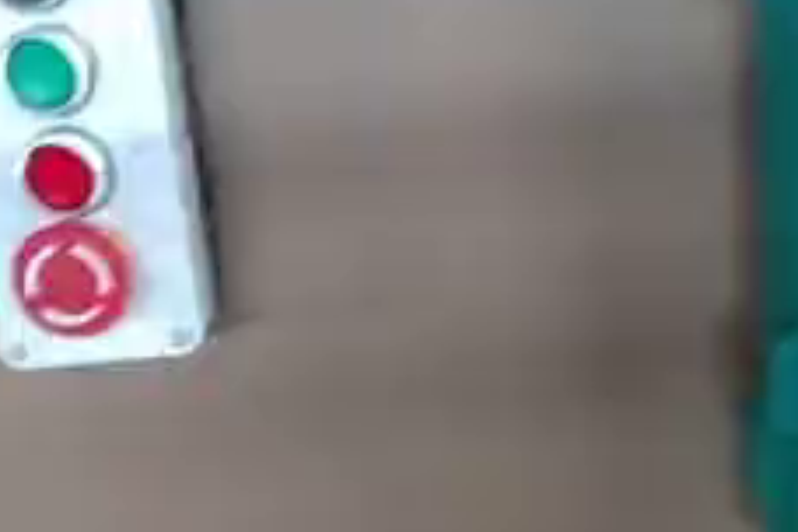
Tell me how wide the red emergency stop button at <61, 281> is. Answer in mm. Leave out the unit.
40
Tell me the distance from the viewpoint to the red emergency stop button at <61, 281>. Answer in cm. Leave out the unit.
44.1
